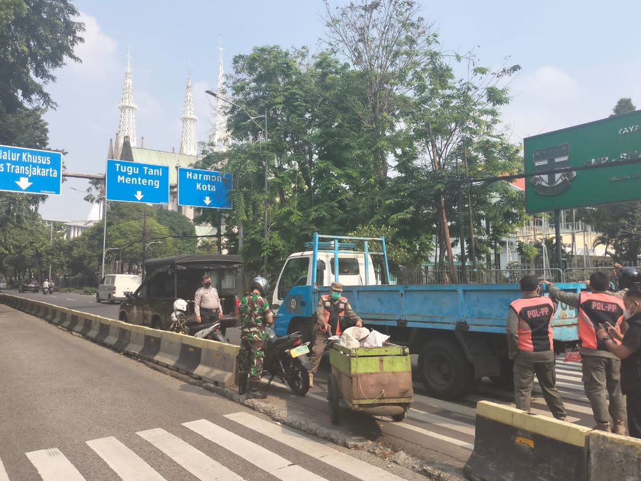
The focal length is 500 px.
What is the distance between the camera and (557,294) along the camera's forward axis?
5.48 m

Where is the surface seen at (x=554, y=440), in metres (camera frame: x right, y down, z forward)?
(1.63, 1.40, 3.51)

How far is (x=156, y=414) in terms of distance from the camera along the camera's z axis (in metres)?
6.07

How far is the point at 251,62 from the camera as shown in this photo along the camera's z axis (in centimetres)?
2254

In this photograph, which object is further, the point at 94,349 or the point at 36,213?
the point at 36,213

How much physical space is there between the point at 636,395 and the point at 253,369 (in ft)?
14.5

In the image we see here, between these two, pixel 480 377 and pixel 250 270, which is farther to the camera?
pixel 250 270

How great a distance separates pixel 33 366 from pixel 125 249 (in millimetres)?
54483

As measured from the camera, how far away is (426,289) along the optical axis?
7.21m

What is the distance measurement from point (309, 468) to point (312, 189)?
17544 mm

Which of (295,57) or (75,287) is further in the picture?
(75,287)

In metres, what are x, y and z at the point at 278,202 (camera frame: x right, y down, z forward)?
(-1.91, -1.73, 22.48)

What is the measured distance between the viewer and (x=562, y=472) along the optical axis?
11.2ft

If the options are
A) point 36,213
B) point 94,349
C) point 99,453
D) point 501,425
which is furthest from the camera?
point 36,213

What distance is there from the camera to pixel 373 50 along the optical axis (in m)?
21.4

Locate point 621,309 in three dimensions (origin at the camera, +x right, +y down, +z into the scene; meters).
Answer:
(2.85, 0.65, 4.76)

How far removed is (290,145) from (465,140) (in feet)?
24.2

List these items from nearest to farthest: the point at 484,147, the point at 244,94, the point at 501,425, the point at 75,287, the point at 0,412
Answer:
the point at 501,425
the point at 0,412
the point at 484,147
the point at 244,94
the point at 75,287

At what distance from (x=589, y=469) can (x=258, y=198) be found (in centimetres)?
1742

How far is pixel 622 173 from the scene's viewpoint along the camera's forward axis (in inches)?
586

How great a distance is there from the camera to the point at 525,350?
195 inches

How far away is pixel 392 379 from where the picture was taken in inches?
206

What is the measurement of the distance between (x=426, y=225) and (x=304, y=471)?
15.4 metres
